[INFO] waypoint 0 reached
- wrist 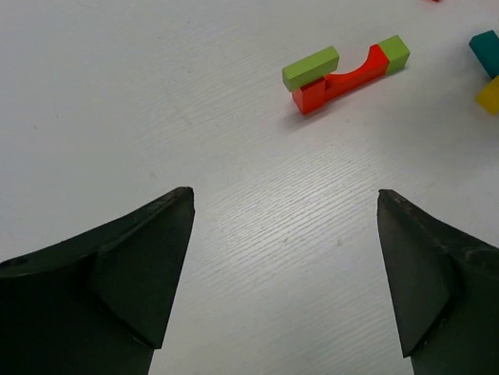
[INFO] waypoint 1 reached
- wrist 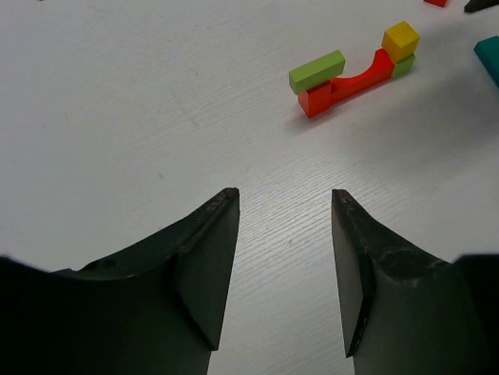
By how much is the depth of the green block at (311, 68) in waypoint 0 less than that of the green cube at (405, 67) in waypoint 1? 72 mm
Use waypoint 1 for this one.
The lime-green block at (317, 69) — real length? approx. 53 mm
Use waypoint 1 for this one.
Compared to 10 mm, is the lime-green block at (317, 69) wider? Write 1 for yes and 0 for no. 1
